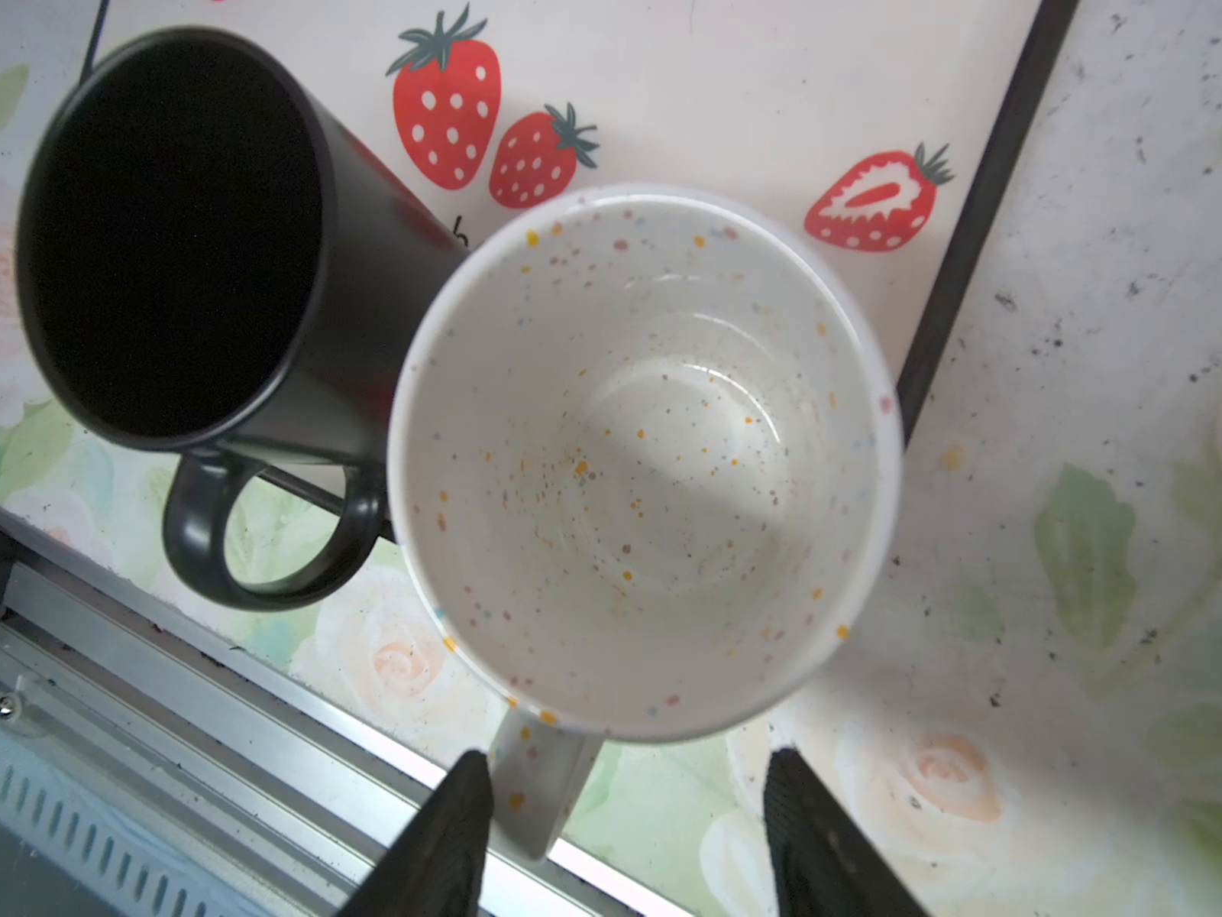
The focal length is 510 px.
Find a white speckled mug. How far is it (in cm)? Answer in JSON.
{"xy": [643, 468], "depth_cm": 15.9}
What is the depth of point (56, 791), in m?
0.24
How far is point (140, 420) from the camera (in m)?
0.12
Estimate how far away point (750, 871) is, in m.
0.18
